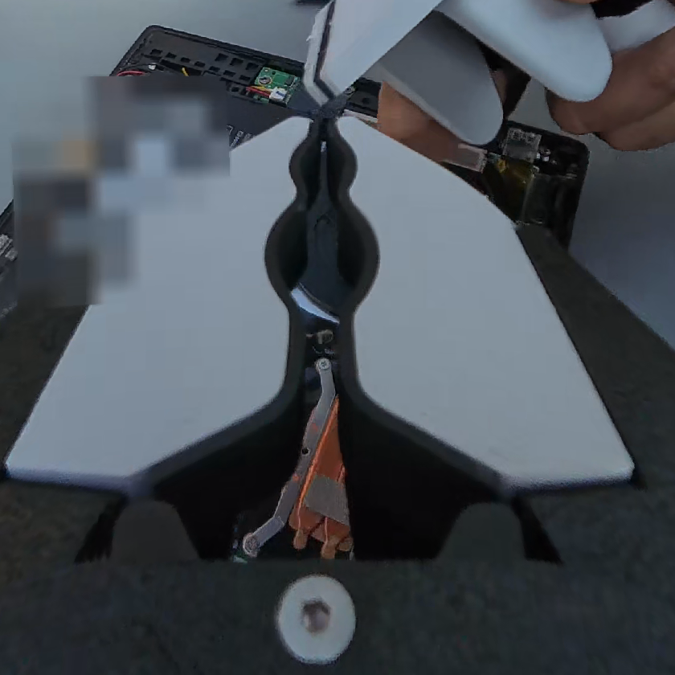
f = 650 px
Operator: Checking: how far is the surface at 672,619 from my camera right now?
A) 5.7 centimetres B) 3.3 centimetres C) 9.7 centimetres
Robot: A
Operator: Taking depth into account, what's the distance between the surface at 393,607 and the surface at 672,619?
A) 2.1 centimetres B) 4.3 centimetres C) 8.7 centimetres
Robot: A
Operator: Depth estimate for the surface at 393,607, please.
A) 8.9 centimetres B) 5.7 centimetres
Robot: B
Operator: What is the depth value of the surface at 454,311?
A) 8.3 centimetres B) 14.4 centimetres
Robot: A
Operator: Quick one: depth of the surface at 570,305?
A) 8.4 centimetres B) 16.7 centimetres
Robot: A
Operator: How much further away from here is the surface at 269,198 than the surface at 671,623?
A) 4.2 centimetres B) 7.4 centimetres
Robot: A
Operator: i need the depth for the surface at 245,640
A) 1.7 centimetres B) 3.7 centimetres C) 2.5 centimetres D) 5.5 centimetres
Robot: D
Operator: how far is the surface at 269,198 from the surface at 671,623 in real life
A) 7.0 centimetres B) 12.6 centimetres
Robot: A
